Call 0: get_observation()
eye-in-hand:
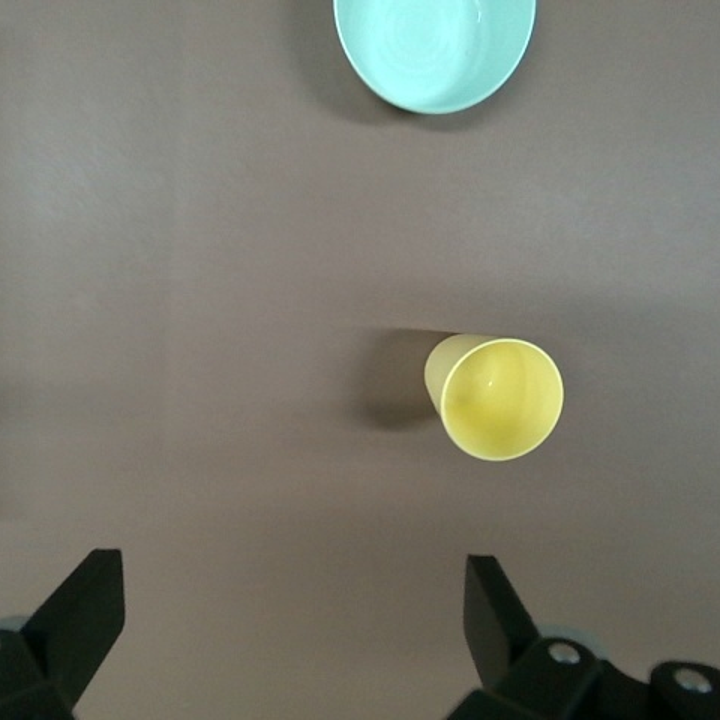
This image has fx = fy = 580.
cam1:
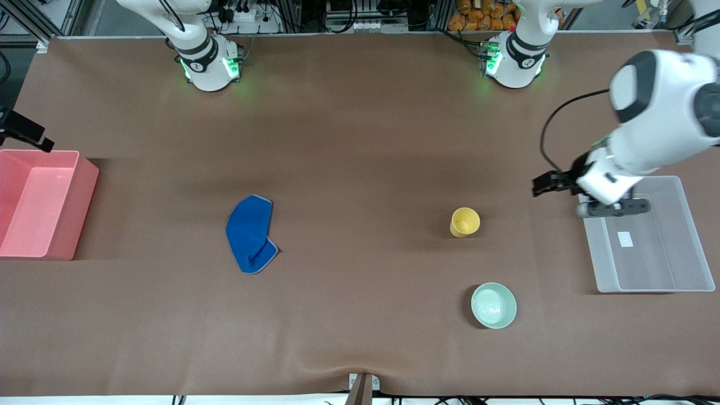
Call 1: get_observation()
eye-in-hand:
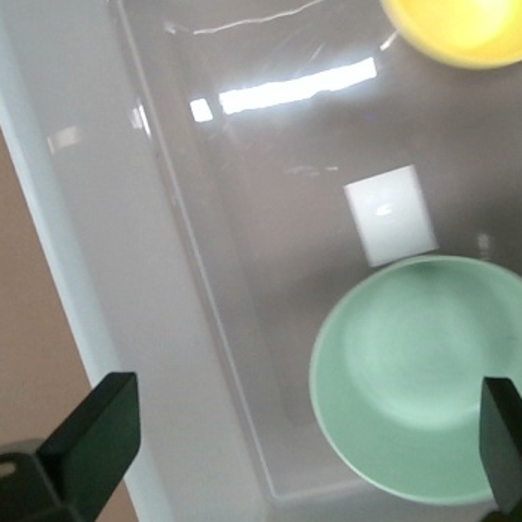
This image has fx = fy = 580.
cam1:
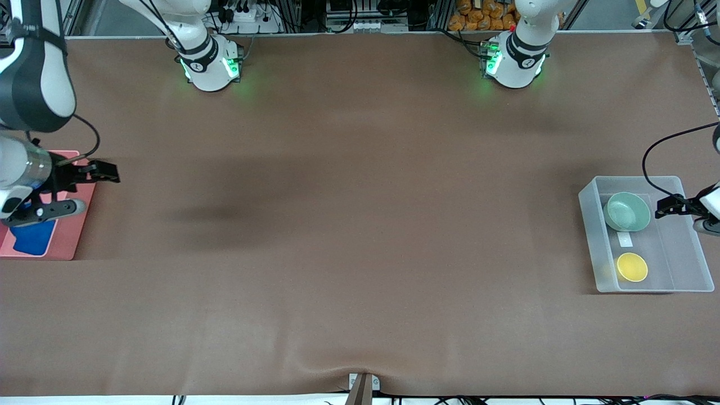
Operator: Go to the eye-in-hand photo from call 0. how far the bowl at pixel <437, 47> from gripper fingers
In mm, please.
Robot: Looks like 359 mm.
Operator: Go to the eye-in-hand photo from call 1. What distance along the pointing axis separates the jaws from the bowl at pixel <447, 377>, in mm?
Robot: The bowl at pixel <447, 377> is 136 mm ahead.
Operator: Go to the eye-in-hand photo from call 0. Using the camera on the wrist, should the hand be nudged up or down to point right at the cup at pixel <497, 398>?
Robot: Direction: up.
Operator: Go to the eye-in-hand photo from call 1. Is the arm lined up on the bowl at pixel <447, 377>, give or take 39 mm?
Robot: No.
